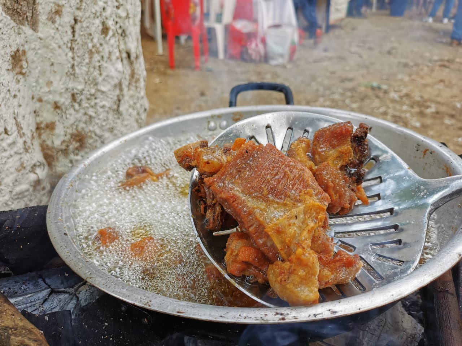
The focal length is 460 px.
Query: How far from the camera would you say the fried meat chunk seen at (270, 198) is?
Result: 46.7cm.
Query: Would the fried meat chunk seen at (270, 198) make it through a 4cm-wide passage?
Result: no
Query: Along its longest axis, how long is the pan handle seen at (260, 87)?
Result: It comes to about 10.1cm.
